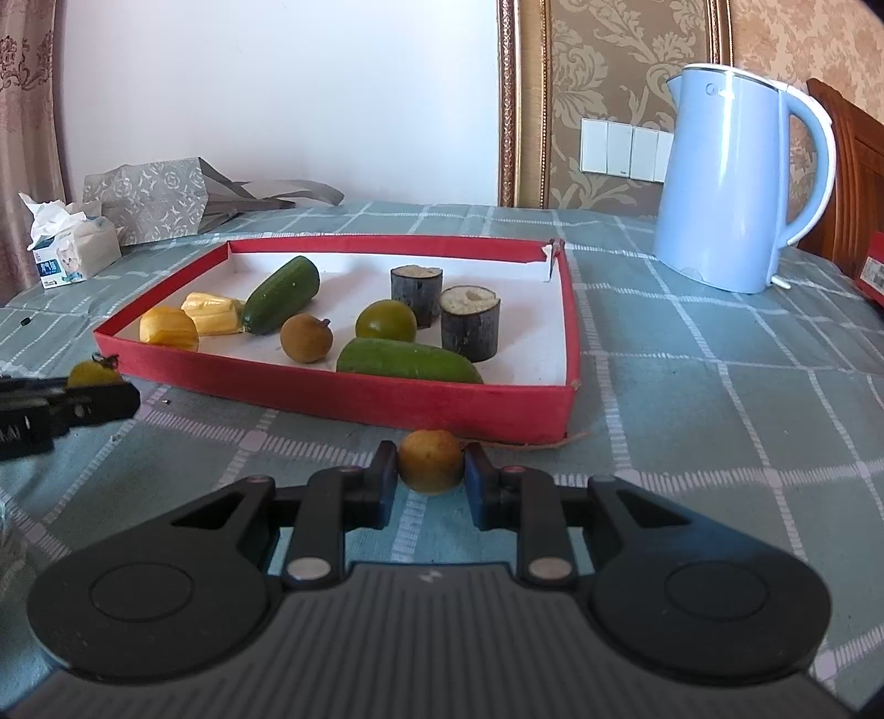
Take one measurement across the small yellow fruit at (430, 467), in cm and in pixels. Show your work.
True size ≈ 2.2 cm
Endpoints: (430, 430), (430, 494)
Apparent size = 494 − 430 = 64 px
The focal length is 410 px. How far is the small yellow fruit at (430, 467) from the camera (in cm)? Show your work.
Depth = focal length × true size / apparent size = 410 × 2.2 / 64 = 14.1 cm
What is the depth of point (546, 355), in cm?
24.2
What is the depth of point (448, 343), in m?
0.238
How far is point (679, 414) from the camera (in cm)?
19.8
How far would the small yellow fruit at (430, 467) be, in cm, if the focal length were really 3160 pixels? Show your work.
Depth = focal length × true size / apparent size = 3160 × 2.2 / 64 = 108.6 cm
